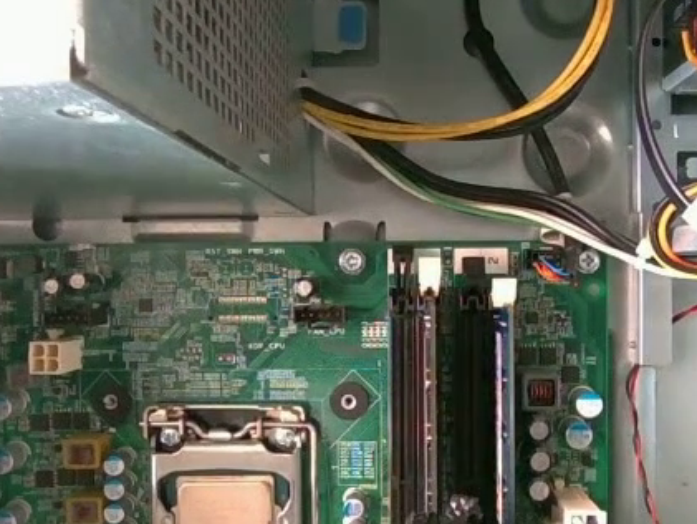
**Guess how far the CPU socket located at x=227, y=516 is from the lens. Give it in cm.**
20.0 cm.

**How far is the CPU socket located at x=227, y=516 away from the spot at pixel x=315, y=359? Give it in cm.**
I'd say 5.5 cm.

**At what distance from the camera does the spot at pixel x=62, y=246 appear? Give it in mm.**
213 mm, roughly.

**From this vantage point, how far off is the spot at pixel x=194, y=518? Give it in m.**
I'd estimate 0.201 m.

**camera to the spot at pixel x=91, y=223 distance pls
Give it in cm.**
Its depth is about 21.9 cm.

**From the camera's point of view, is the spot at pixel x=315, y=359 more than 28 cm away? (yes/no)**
No

